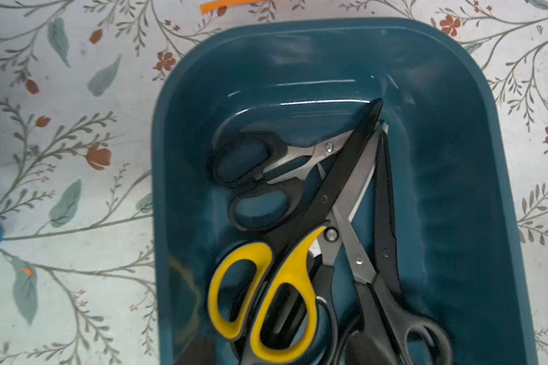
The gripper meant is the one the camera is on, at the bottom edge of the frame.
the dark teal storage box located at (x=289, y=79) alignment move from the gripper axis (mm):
left 1 / up 59
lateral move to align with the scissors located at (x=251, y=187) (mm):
left 26
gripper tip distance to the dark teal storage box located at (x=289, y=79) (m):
0.148
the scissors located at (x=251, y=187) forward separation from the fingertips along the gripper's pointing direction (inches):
4.4
